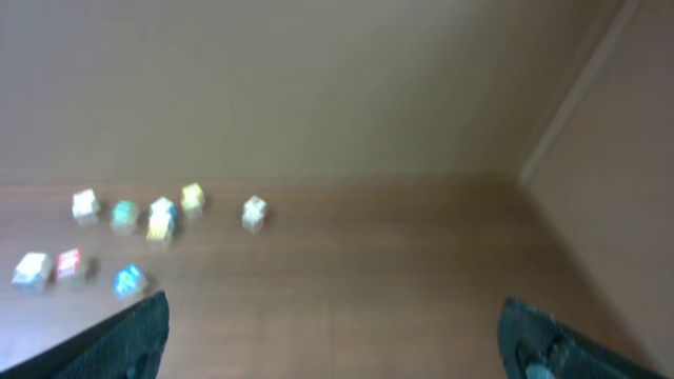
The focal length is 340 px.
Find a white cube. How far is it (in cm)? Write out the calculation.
Pixel: (34, 268)
Endpoints: (28, 289), (38, 253)
Span in pixels = √((38 - 28)² + (289 - 253)²) = 37 px
Real span ≈ 5.7 cm
Depth = focal length × real span / span in pixels = 340 × 5.7 / 37 = 52.4 cm
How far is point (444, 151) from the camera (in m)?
0.736
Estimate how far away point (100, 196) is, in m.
0.660
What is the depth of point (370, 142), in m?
0.695
